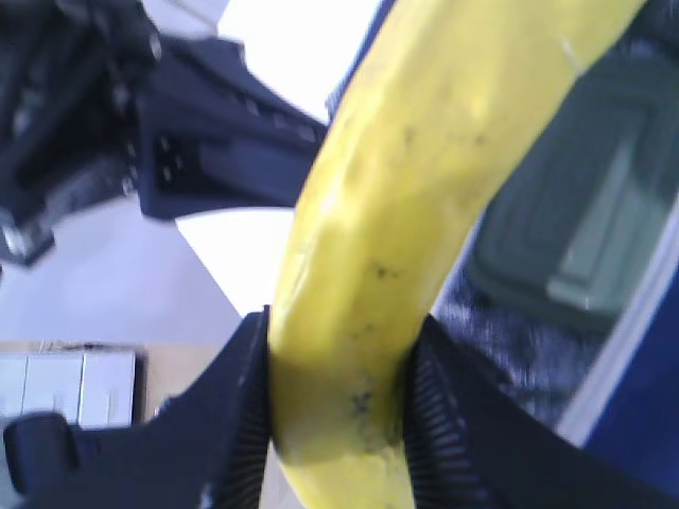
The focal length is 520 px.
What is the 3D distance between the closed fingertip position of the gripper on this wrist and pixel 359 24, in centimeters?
42.4

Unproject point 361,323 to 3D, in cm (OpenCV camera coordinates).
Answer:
(0.3, 1.6, 9.1)

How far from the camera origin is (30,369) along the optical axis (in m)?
2.087

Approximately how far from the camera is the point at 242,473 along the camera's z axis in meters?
0.076

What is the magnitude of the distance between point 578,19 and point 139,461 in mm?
87

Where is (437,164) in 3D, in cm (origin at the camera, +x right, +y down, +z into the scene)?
(1.5, -1.1, 8.2)

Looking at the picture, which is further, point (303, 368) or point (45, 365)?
point (45, 365)

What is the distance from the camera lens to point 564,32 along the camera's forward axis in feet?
0.259

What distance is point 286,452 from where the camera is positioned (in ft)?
0.327

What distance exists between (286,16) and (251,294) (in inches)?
11.72

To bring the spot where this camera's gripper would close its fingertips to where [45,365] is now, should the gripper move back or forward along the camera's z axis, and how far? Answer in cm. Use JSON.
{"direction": "forward", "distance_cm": 196.8}

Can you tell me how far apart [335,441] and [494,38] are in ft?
0.249

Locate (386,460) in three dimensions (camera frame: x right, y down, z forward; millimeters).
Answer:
(9, 45, 104)

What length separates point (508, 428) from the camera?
0.073m

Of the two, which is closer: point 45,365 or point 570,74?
point 570,74

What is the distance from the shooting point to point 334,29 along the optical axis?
0.505 m

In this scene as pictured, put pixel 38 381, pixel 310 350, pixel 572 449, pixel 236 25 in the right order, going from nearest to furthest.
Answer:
pixel 572 449 < pixel 310 350 < pixel 236 25 < pixel 38 381

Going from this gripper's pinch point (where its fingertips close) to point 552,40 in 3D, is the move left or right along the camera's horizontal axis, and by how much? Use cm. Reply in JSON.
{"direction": "right", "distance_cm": 3.3}

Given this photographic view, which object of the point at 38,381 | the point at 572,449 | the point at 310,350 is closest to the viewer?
the point at 572,449

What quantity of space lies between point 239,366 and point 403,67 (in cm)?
5.6

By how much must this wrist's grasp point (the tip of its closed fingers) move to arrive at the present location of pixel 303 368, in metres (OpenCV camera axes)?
(-0.006, -0.002, -0.028)

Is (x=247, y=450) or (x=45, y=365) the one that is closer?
(x=247, y=450)

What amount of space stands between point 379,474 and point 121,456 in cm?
5.6

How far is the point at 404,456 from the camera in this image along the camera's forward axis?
11.1 cm

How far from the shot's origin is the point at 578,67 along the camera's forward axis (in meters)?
0.082

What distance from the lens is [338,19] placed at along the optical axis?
504 millimetres
